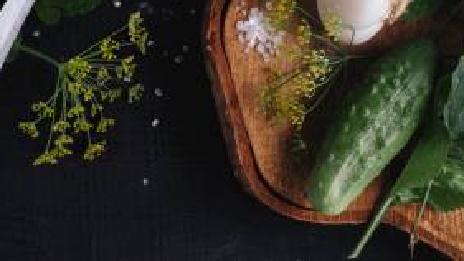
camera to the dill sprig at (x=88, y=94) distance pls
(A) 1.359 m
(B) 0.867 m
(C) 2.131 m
(B) 0.867 m
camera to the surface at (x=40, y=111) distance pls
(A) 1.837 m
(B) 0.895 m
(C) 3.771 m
(B) 0.895 m
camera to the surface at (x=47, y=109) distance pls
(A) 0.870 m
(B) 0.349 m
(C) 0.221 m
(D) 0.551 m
(A) 0.870 m
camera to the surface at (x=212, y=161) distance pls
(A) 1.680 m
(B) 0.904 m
(B) 0.904 m
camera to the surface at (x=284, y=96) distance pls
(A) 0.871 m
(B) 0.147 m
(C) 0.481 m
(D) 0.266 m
(A) 0.871 m
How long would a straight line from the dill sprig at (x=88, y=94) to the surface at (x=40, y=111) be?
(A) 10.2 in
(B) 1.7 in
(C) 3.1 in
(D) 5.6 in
(B) 1.7 in
